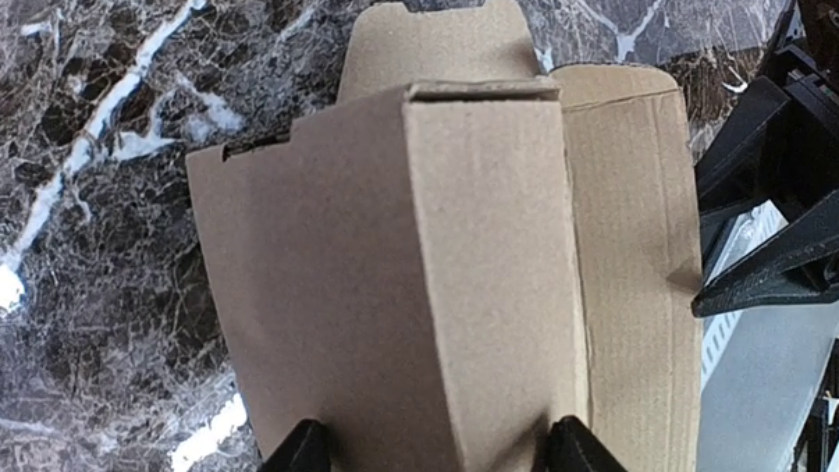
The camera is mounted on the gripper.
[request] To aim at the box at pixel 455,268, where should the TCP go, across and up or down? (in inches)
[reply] right 0.0, up 1.9
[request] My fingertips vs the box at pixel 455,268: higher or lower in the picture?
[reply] lower
